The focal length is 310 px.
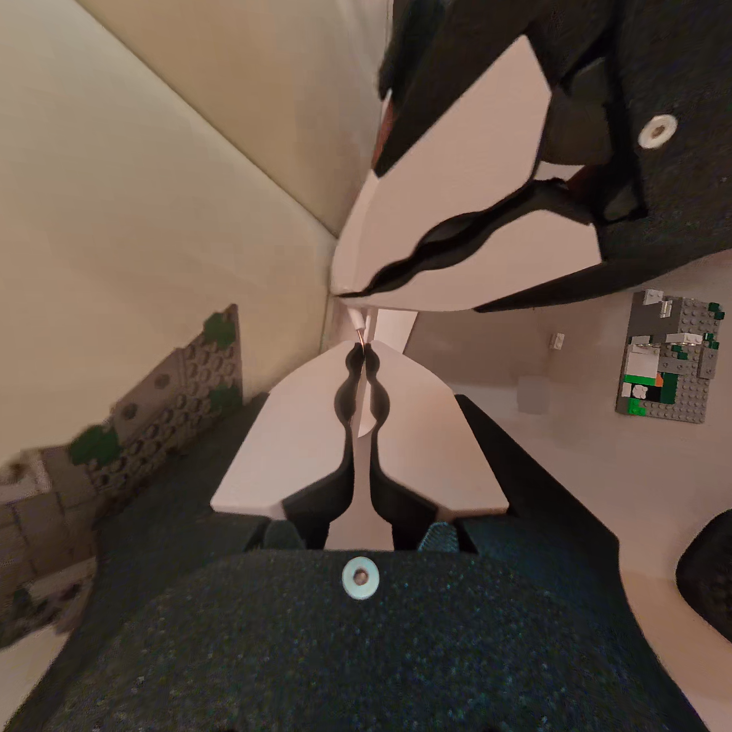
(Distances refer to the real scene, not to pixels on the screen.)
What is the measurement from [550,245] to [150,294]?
105 mm

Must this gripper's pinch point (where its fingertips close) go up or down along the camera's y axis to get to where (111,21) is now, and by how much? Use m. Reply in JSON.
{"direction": "up", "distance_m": 0.046}

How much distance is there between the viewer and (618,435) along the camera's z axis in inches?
13.15

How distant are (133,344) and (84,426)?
0.017 meters

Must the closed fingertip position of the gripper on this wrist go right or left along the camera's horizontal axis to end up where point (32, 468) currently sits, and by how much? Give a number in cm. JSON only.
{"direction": "left", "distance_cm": 5.3}

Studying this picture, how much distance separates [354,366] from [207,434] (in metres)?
0.054

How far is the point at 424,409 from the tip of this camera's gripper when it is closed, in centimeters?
6.1

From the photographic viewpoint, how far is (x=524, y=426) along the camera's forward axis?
1.083ft

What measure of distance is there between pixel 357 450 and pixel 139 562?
0.277 meters

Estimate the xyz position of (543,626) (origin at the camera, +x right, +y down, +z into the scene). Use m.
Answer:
(0.026, 0.038, 0.044)

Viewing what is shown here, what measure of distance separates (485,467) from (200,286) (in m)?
0.080

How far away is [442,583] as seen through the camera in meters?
0.049

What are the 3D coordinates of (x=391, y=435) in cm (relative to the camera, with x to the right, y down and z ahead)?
(0.7, 1.8, 8.0)

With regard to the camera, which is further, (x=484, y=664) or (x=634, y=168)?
(x=634, y=168)

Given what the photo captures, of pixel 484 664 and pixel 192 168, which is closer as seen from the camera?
pixel 484 664

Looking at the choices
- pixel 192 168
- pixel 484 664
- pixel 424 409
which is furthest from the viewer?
pixel 424 409

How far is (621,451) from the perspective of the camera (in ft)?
1.099

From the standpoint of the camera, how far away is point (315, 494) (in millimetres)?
67

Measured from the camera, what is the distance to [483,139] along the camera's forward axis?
74 mm

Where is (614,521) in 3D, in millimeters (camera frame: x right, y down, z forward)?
(274, 171, 338)

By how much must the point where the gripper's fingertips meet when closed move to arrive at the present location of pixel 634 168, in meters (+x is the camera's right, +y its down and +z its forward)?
(0.065, -0.038, -0.071)

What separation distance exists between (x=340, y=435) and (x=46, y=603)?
0.203 feet

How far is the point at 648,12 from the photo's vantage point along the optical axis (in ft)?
0.172

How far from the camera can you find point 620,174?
0.260 ft

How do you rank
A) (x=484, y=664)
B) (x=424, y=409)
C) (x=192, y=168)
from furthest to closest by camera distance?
(x=424, y=409) → (x=192, y=168) → (x=484, y=664)

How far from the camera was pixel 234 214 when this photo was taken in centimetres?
7.8
